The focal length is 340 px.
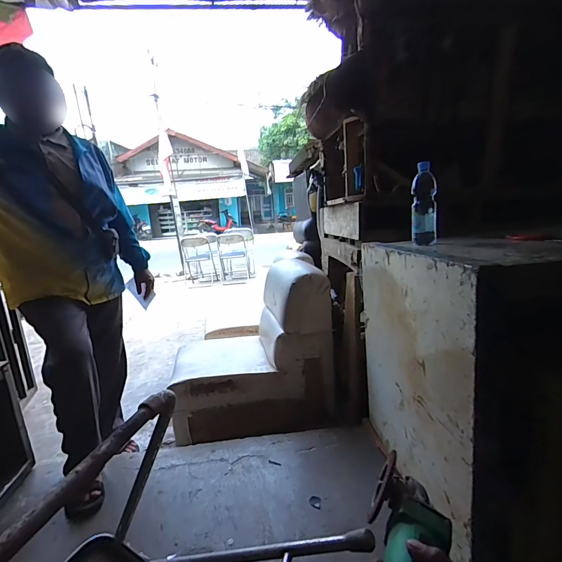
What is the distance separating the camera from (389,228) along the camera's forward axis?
54.29 inches

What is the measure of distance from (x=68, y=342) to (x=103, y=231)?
38.8 cm

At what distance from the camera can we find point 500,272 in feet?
2.070

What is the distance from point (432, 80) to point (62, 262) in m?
1.425

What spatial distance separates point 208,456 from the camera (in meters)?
1.172

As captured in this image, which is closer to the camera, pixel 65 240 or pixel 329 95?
pixel 65 240

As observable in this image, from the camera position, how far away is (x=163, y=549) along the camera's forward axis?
33.94 inches

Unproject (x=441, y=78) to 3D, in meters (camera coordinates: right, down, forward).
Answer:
(0.570, -0.719, 1.191)

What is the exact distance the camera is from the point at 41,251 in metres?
1.062

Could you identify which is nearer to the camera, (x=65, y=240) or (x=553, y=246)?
(x=553, y=246)

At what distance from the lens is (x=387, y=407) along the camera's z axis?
3.412 feet

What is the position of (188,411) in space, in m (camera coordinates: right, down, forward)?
(-0.385, 0.545, 1.400)

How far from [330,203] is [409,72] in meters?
0.577

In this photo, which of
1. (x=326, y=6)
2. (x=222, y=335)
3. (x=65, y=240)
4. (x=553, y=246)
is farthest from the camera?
(x=222, y=335)

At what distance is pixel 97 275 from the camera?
118.5 cm

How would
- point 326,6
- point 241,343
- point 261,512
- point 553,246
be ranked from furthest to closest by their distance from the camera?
point 241,343 > point 326,6 > point 261,512 > point 553,246

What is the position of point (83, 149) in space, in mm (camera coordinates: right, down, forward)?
(-676, -449, 1150)

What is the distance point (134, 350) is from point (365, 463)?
201.2 cm

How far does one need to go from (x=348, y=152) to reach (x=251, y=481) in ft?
3.889

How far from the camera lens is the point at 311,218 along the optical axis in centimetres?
230.1

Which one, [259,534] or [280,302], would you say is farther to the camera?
[280,302]

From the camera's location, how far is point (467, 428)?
0.642 m

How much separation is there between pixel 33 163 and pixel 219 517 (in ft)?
3.884
